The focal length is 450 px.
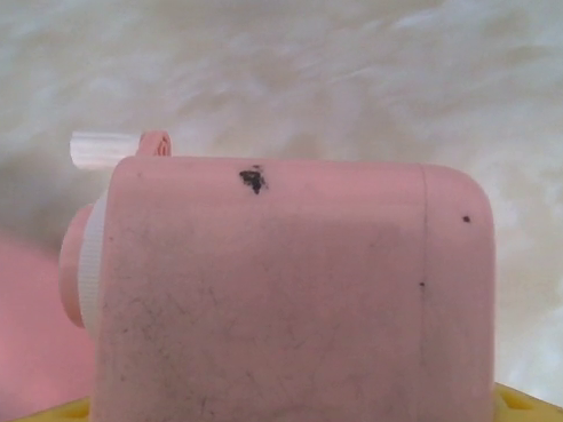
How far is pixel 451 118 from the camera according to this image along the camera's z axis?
20.6 centimetres

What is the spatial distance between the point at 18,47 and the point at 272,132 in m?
0.143

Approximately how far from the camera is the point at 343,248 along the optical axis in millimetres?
65

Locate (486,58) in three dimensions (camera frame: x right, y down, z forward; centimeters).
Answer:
(9.4, -6.9, 20.7)

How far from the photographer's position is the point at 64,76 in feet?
0.769

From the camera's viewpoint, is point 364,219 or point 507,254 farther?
point 507,254

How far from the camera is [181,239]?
6.6 cm

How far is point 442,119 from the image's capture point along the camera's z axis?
0.207 m

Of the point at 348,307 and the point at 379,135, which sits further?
the point at 379,135

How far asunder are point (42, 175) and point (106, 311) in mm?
193

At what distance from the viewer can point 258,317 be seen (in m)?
0.064

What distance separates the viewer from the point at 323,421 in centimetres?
6.2

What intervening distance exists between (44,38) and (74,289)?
0.683 ft

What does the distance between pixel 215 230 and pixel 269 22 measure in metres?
0.183

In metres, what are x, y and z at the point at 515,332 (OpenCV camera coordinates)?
(0.103, 0.053, 0.192)

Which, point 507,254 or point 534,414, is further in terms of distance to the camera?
point 507,254

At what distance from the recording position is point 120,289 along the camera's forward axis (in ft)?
0.215

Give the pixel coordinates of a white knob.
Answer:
(102, 149)
